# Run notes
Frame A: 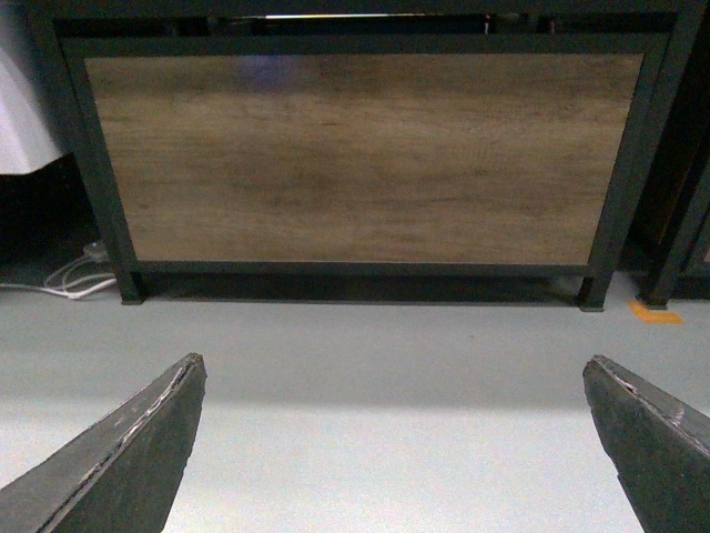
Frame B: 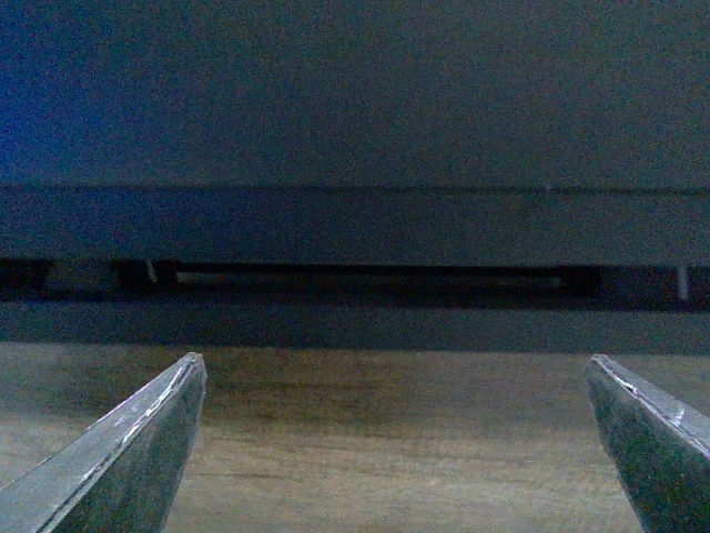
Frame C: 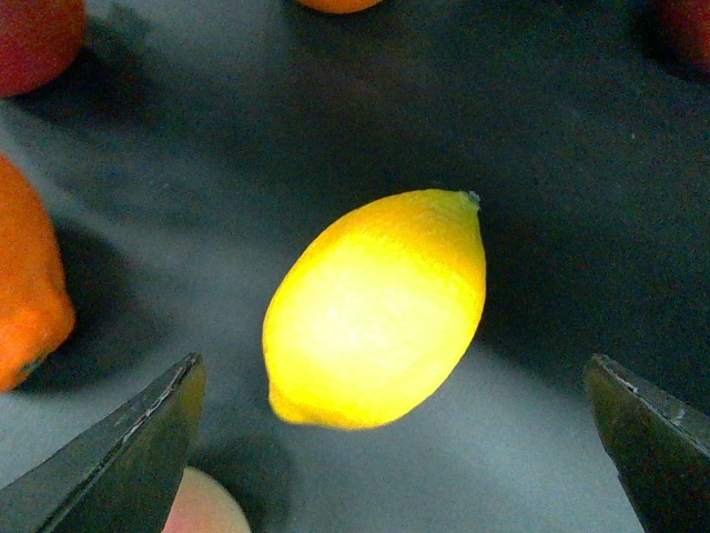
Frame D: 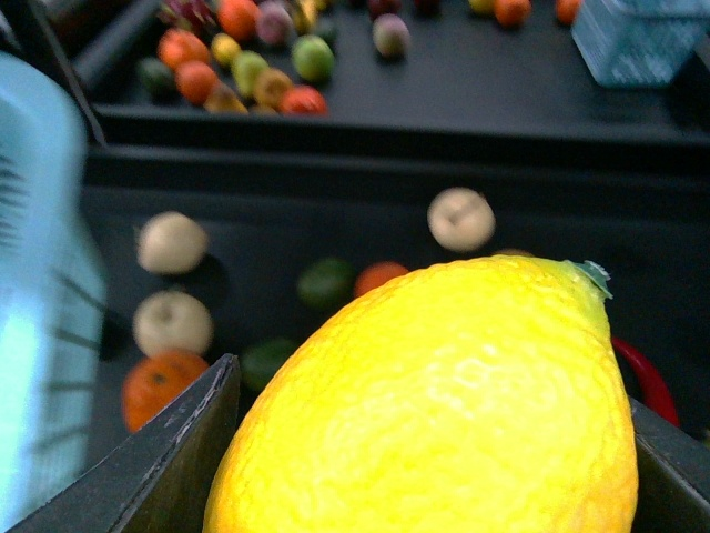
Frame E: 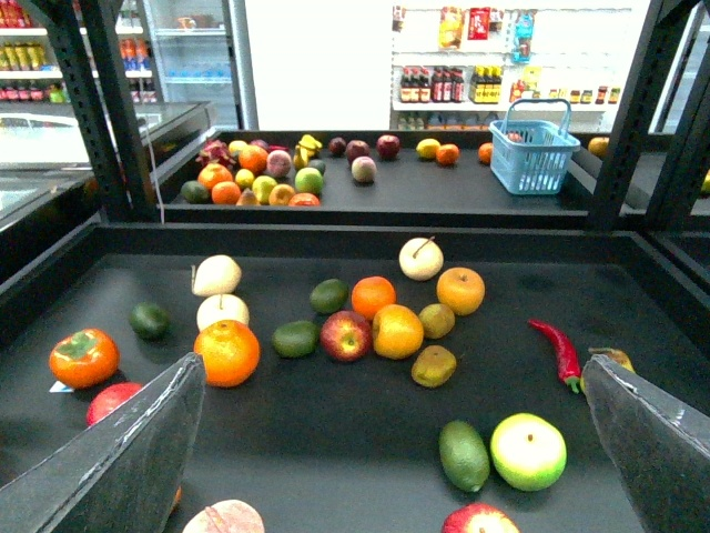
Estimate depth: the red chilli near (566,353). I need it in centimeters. 69.2
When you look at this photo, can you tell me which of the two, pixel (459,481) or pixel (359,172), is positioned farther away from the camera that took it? pixel (359,172)
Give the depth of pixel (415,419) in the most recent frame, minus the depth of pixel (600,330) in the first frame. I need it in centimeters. -33.1
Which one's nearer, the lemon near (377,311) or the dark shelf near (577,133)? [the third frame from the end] lemon
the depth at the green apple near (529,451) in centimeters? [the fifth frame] 50.4
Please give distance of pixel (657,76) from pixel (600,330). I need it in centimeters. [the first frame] 50.0
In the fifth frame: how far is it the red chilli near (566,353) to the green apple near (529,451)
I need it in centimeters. 24.2
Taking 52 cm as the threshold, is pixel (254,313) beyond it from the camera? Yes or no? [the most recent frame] yes
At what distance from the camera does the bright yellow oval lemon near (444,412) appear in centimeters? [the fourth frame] 6.0
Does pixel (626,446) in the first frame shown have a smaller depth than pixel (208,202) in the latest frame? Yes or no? yes
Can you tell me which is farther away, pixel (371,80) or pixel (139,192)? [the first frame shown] pixel (139,192)
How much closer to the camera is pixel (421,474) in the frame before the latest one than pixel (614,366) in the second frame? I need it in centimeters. 3.5
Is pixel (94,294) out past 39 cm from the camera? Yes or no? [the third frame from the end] no
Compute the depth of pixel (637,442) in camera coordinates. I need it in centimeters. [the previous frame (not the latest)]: 7.3
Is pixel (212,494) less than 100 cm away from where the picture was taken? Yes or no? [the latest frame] yes
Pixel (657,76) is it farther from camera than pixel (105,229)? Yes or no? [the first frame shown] no
